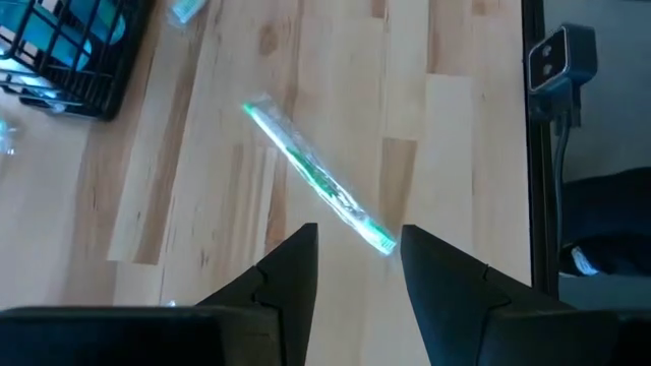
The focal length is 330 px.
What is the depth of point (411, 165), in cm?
29.4
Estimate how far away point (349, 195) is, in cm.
28.1
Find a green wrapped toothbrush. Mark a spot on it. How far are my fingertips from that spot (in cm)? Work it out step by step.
Where the fingertips would meet: at (358, 243), depth ≈ 11.0 cm
Green wrapped toothbrush: at (317, 181), depth ≈ 28.4 cm
Ahead = object depth - fingertip depth = 28.4 - 11.0 = 17.4 cm
Right of the fingertips ≈ -1.8 cm
Down from the fingertips ≈ -2.3 cm
Distance = √(ahead² + right² + down²) = √(17.4² + (-1.8)² + (-2.3)²) = 17.6 cm
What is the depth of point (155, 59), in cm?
31.6
